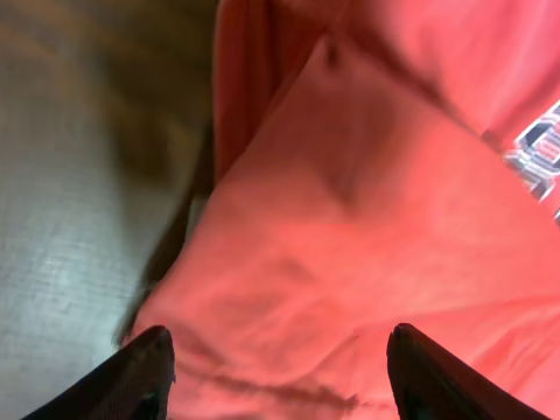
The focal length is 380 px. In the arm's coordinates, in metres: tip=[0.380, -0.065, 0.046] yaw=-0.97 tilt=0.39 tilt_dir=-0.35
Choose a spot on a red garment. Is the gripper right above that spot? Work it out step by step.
Red garment: pixel (376, 228)
Where the gripper would land: (233, 266)
Gap right in the picture ≈ 0.061 m
Gap up in the picture ≈ 0.011 m
Picture right, in the arm's axes = (cos(yaw), sin(yaw)) = (cos(-0.97), sin(-0.97)) = (0.565, -0.825)
Picture up, in the arm's axes = (-sin(yaw), cos(yaw)) = (0.825, 0.565)
Move = gap right × picture right + gap up × picture up = 0.061 × (0.565, -0.825) + 0.011 × (0.825, 0.565) = (0.044, -0.044) m
New position = tip + move = (0.380, -0.065) + (0.044, -0.044) = (0.424, -0.109) m
Distance to move = √(0.044² + (-0.044)²) = 0.062 m
Lined up (within 0.02 m)? 0.062 ≥ 0.02, so no
